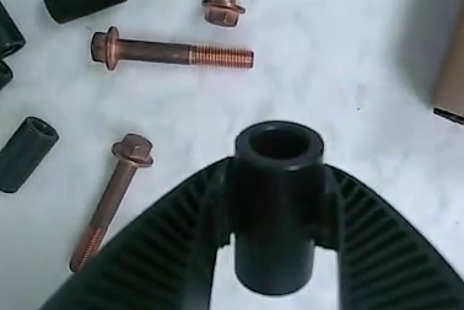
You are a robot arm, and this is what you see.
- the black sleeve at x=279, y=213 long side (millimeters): 42
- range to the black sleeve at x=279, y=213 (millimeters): 122
